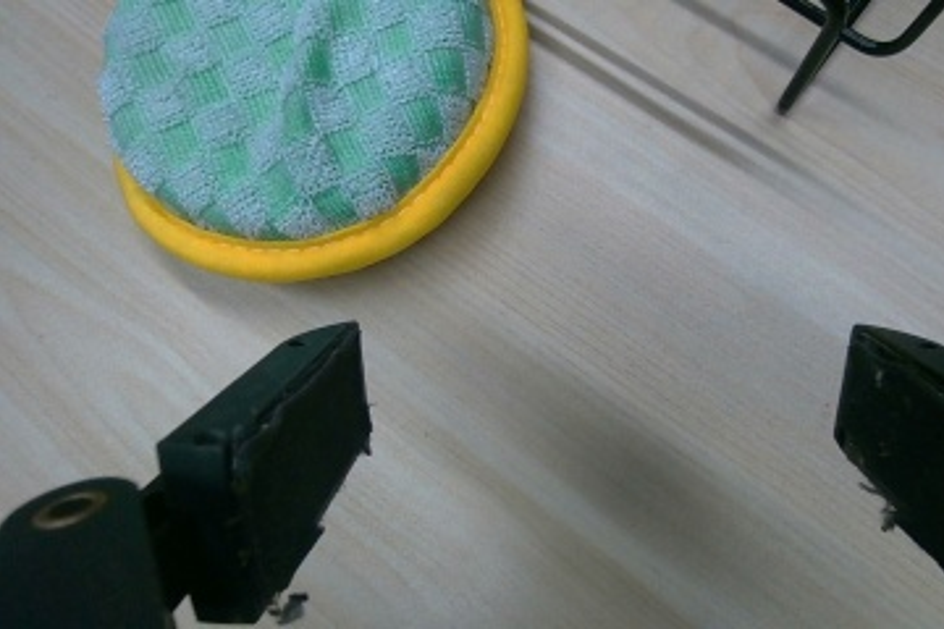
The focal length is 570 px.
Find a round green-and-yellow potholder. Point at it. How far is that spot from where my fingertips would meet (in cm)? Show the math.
Where the fingertips would meet: pixel (597, 347), depth ≈ 11.2 cm
Round green-and-yellow potholder: pixel (310, 114), depth ≈ 13.8 cm
Ahead = object depth − fingertip depth = 13.8 − 11.2 = 2.6 cm
Right of the fingertips ≈ -6.7 cm
Down from the fingertips ≈ -5.5 cm
Distance = √(ahead² + right² + down²) = √(2.6² + (-6.7)² + (-5.5)²) = 9.0 cm
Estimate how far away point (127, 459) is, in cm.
15.3
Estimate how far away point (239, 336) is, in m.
0.159
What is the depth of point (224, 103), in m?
0.143
